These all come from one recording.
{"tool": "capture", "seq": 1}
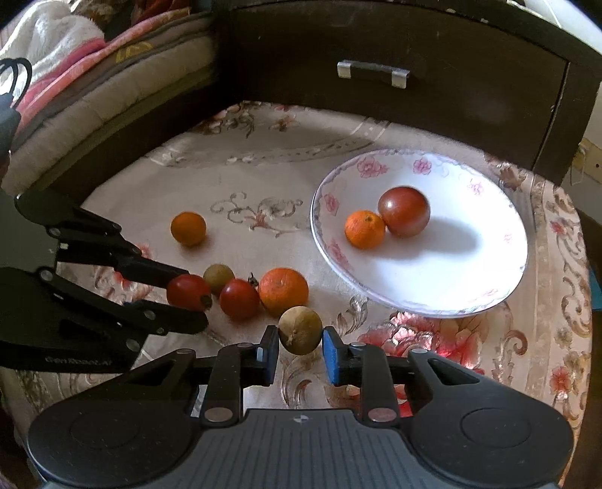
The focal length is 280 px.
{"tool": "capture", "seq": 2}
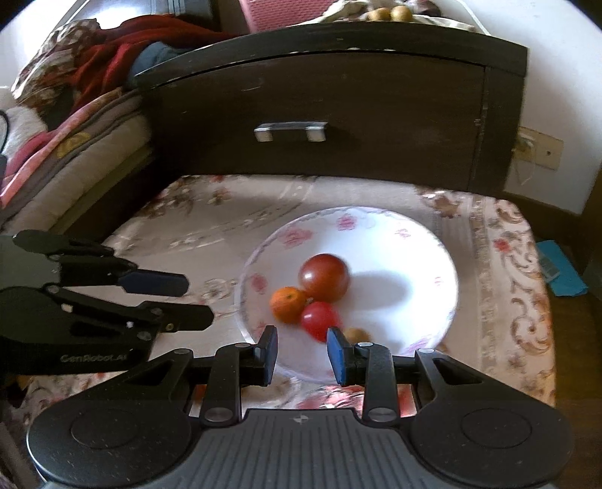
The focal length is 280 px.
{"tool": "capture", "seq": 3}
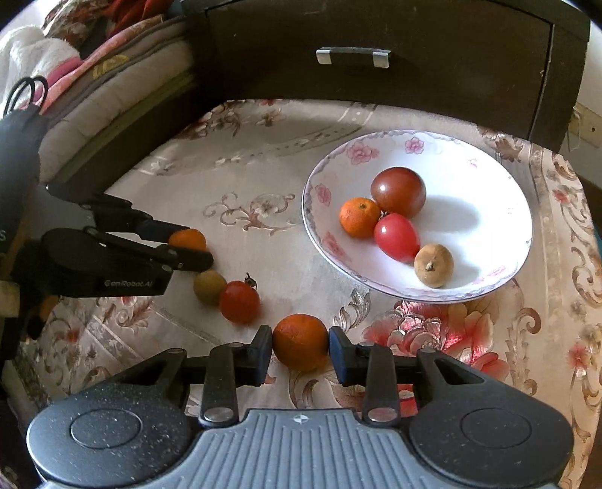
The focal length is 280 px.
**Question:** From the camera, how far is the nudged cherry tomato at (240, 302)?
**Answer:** It's about 0.187 m away.

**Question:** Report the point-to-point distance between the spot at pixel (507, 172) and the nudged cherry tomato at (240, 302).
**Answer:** approx 0.242 m

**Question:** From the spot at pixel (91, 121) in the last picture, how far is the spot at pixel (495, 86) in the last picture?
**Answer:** I'd say 0.515 m.

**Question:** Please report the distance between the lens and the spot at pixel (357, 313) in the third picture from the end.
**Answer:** 0.197 m, roughly.

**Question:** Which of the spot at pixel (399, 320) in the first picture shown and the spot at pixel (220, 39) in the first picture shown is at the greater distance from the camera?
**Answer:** The spot at pixel (220, 39) in the first picture shown, it's more distant.

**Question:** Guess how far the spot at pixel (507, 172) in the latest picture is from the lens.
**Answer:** The spot at pixel (507, 172) in the latest picture sits about 0.182 m away.

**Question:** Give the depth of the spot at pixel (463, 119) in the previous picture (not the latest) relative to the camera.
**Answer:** I'd estimate 0.238 m.

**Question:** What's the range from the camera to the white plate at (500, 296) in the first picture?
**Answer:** That's 0.151 m.

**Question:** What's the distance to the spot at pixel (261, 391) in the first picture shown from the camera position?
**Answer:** It's roughly 0.170 m from the lens.

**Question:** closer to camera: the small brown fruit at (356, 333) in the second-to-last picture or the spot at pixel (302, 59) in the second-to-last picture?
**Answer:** The nearer one is the small brown fruit at (356, 333) in the second-to-last picture.

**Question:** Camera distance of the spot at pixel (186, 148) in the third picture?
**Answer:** It's about 0.357 m away.

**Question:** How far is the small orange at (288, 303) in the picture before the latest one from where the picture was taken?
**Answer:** 0.223 m from the camera.

